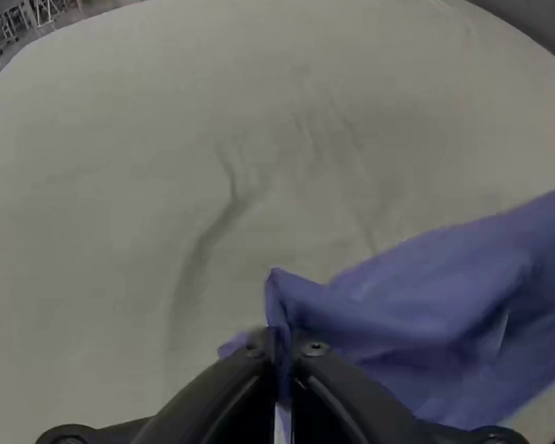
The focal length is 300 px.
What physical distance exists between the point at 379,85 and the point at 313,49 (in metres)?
0.175

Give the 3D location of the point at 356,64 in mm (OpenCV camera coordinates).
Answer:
(150, -293, 492)

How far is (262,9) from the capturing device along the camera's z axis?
2.274 ft

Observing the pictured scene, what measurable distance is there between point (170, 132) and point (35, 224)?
0.229 metres

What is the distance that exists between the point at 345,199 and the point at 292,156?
0.089 meters

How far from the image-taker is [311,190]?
0.328 metres

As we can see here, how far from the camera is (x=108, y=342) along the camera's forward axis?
0.770 feet

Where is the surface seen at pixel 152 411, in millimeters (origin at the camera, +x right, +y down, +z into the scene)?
(-104, 161, 204)

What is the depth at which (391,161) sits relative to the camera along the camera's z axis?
0.351 meters

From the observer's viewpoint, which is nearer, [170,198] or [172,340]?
[172,340]

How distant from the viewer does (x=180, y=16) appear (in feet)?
2.303

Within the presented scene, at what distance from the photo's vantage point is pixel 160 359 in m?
0.229

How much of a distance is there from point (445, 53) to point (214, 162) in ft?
1.947

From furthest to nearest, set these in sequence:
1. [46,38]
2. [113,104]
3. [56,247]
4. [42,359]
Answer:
[46,38] > [113,104] > [56,247] > [42,359]

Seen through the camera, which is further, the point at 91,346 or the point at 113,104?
the point at 113,104

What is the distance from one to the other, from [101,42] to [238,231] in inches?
30.54

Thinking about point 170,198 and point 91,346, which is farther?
point 170,198

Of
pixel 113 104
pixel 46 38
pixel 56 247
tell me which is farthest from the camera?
pixel 46 38

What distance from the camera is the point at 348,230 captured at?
299 mm

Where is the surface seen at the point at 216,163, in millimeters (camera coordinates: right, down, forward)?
(-75, -71, 353)

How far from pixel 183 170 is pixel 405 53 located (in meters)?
0.521

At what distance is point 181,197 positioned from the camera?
0.325 metres

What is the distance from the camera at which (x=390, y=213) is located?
30.8 centimetres
